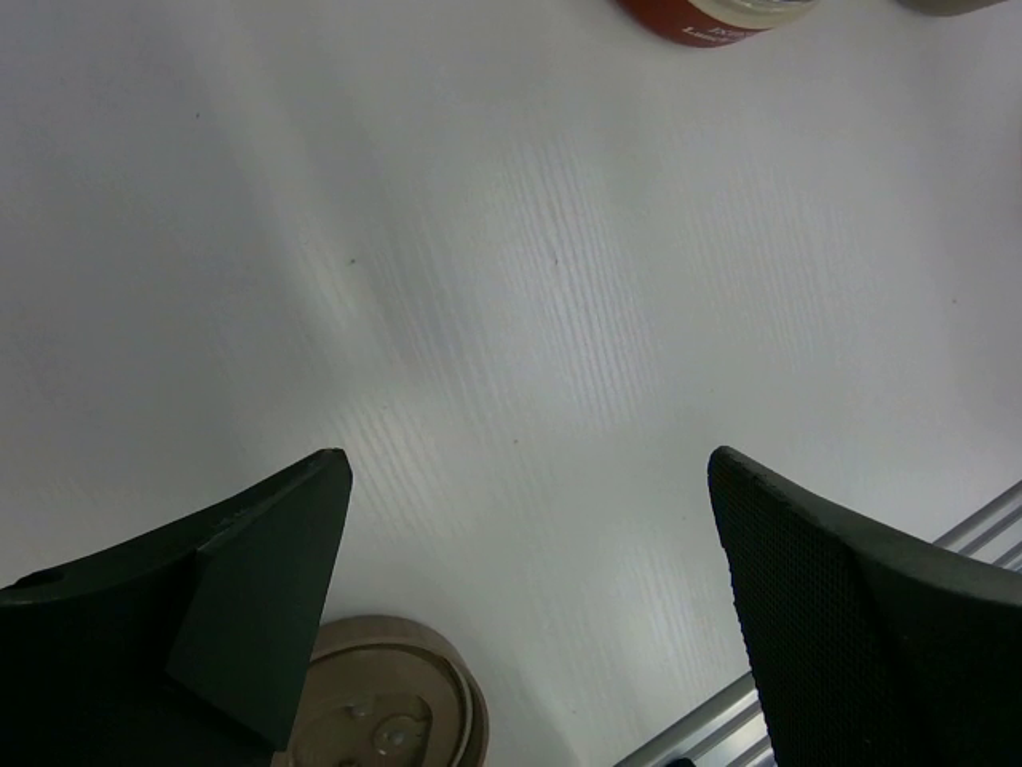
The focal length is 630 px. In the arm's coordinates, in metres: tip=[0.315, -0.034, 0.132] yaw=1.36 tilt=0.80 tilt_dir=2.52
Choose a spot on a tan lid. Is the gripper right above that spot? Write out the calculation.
Tan lid: at (390, 711)
Where the gripper would land: (419, 390)
Error right in the picture ≈ -0.018 m
Error up in the picture ≈ -0.145 m
Picture right, in the arm's axes = (cos(yaw), sin(yaw)) = (cos(1.36), sin(1.36)) = (0.209, 0.978)
Picture up, in the arm's axes = (-sin(yaw), cos(yaw)) = (-0.978, 0.209)
Move = error right × picture right + error up × picture up = -0.018 × (0.209, 0.978) + (-0.145) × (-0.978, 0.209) = (0.138, -0.048) m
Target = tip + move = (0.315, -0.034) + (0.138, -0.048) = (0.453, -0.082) m
Length of the move = √(0.138² + (-0.048)²) = 0.146 m
Lined up (within 0.02 m)? 0.146 ≥ 0.02, so no
